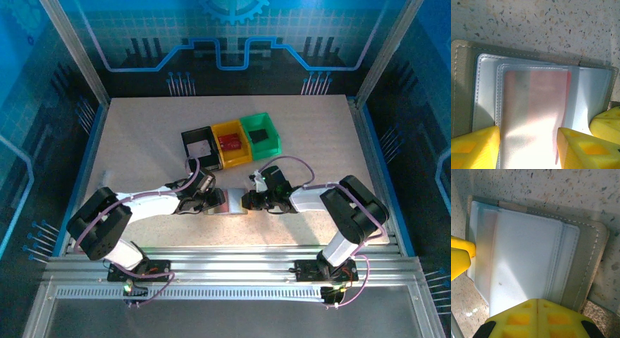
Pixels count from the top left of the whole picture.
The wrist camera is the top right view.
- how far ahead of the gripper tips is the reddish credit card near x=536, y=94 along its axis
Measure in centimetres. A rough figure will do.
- 2 cm
